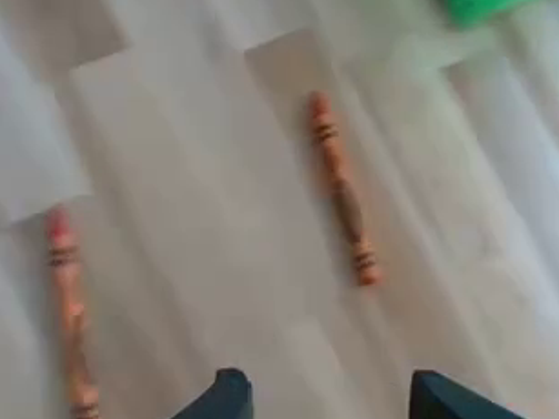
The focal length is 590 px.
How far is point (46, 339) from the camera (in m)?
0.228
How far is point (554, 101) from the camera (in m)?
0.313
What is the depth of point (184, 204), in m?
0.250
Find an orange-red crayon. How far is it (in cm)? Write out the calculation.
Position in the image: (368, 268)
Edges: (313, 94), (371, 282)
Size in the image = sqrt((371 - 313)**2 + (282 - 94)**2) = 197 px
Physical size ~ 9.1 cm
Depth = focal length * physical size / size in the image = 590 * 9.1 / 197 = 27.3 cm
